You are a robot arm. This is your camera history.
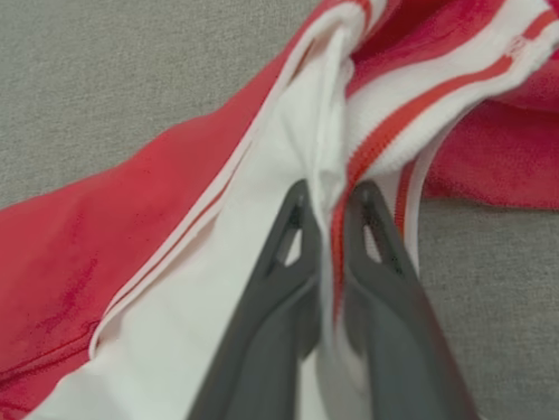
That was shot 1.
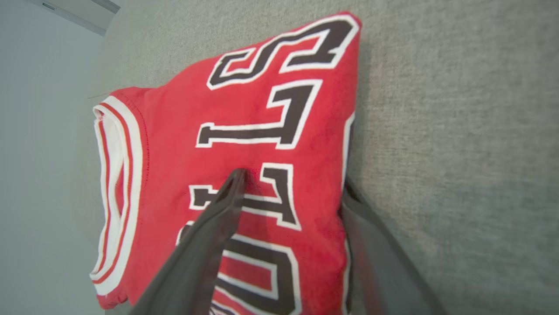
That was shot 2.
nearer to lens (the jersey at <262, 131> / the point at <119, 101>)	The jersey at <262, 131>
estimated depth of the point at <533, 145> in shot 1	16.8 cm
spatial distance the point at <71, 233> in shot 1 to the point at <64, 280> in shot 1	1.8 cm
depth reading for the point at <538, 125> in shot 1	16.7 cm
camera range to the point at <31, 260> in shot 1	22.5 cm
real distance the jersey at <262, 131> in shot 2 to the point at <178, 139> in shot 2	6.4 cm
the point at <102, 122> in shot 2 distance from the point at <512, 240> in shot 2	26.0 cm
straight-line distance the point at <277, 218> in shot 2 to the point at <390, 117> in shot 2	6.1 cm
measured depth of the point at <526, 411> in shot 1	15.9 cm
